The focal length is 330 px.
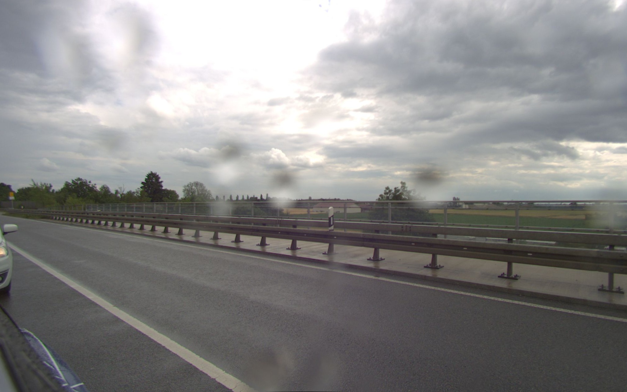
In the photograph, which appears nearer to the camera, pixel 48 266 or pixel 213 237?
pixel 48 266

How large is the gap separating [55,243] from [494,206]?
572 inches

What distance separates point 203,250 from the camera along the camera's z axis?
993cm

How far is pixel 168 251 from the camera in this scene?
958 centimetres

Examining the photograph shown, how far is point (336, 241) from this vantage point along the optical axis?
7798mm

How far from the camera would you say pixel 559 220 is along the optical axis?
7785 millimetres

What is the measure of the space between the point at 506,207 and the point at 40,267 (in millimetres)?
11481

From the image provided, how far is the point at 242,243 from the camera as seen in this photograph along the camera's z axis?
10537 mm

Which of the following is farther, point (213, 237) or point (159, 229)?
point (159, 229)

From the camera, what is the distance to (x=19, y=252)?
387 inches

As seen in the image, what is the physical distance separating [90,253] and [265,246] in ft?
16.5

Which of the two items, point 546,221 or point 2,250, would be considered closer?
point 2,250

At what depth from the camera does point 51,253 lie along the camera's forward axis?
9600 millimetres

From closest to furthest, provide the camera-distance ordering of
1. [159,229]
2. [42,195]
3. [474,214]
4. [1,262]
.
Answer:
[1,262] → [474,214] → [159,229] → [42,195]

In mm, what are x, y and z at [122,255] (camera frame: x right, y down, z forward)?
(-5152, 1622, 9018)

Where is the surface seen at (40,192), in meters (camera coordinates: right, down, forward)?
(-56.12, -0.45, 68.23)

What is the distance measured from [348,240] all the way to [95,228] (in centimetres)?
1688

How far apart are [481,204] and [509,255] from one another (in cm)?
365

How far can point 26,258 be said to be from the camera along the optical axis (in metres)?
8.73

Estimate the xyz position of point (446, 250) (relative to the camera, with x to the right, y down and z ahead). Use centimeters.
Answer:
(256, 99, 605)

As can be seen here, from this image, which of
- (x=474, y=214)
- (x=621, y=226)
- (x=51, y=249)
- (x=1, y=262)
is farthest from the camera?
(x=51, y=249)

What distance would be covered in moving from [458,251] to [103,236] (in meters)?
14.3

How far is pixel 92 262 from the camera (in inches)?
318
